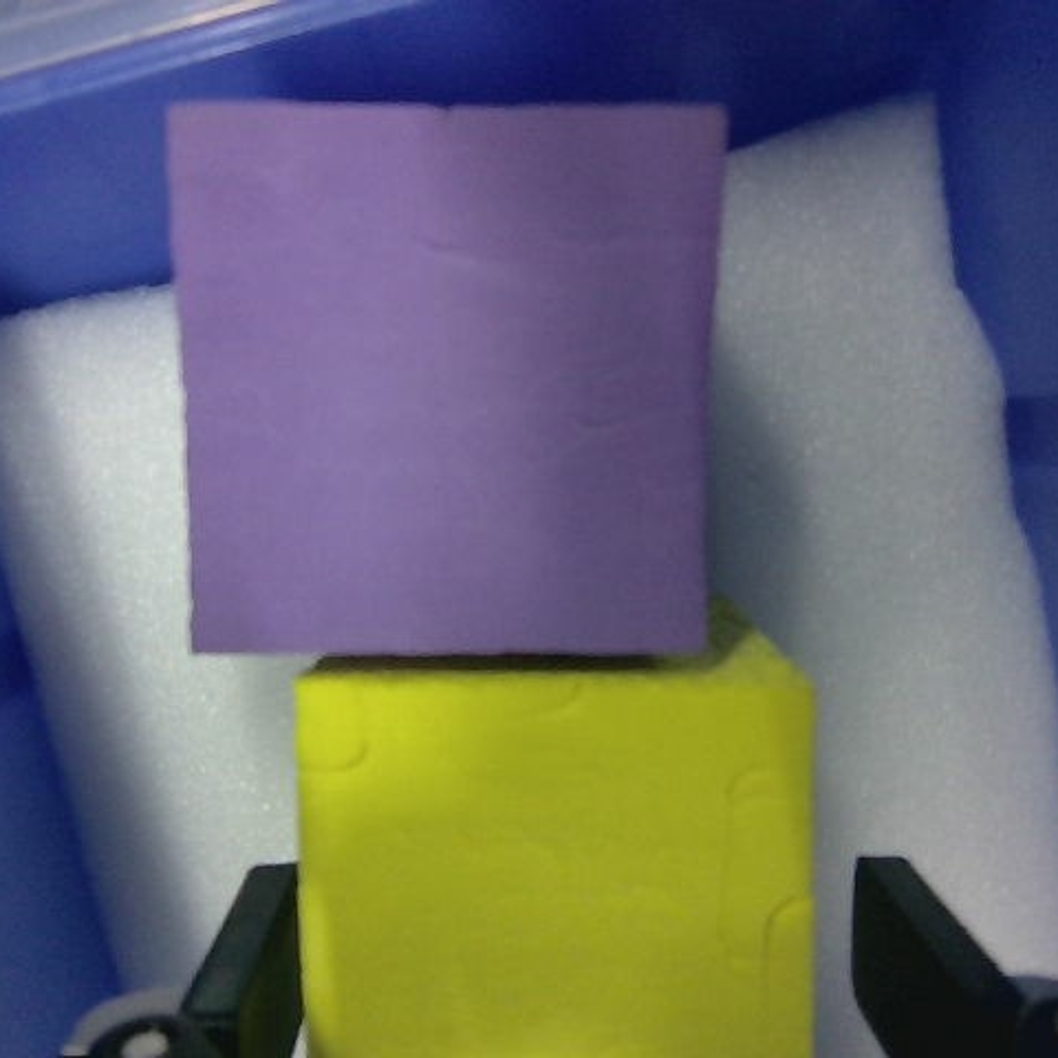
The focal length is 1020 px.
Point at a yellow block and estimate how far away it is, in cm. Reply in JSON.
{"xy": [556, 849], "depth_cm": 11.8}
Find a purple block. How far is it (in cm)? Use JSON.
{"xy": [444, 375], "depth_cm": 11.3}
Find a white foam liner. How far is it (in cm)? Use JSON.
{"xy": [69, 571], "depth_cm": 17.2}
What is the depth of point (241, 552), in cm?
11.5
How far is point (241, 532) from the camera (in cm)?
11.5
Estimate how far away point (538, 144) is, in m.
0.11
